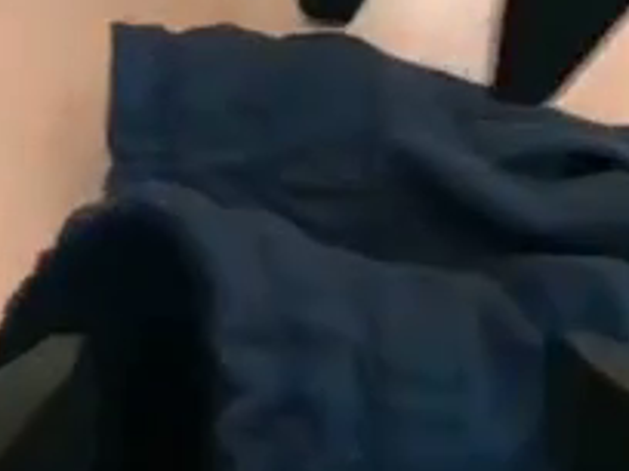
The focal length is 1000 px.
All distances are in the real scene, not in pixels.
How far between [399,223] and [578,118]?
56mm

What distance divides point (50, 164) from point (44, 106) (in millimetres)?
14

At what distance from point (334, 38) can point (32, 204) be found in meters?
0.070

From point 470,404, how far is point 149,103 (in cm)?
8.3

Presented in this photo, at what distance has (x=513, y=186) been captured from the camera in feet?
0.651

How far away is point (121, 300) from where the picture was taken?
147 mm

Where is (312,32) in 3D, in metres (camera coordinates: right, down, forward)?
(-0.001, -0.042, 0.207)

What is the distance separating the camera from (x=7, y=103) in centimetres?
19.8

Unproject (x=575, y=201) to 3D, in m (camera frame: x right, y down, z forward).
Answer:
(0.050, -0.007, 0.201)

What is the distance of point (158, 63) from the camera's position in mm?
194

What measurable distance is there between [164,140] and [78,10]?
4.4cm

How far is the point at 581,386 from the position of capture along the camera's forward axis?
100mm

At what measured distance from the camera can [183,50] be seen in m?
0.196

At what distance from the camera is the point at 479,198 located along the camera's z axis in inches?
7.67

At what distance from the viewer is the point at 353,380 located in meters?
0.150

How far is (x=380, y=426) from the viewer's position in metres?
0.151

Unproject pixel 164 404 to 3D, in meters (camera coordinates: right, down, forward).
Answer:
(-0.023, 0.026, 0.151)
